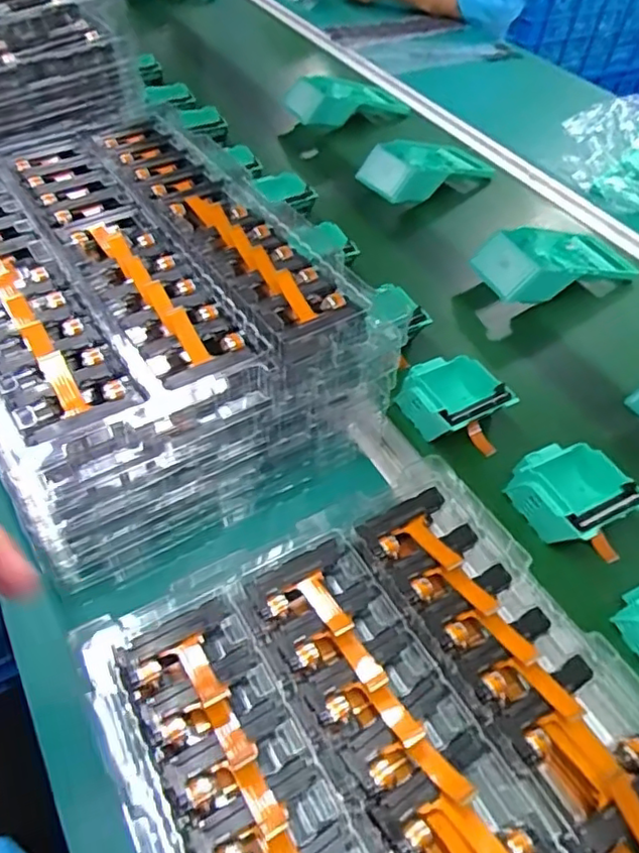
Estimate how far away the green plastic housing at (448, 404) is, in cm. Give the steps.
Endpoints: (402, 414), (490, 371)
Physical span ≈ 8.6 cm
Span in pixels = √((490 - 402)² + (414 - 371)²) = 98 px
Focal length ≈ 610 px
Distance from the camera = focal length × physical span / span in pixels = 610 × 8.6 / 98 = 53.5 cm
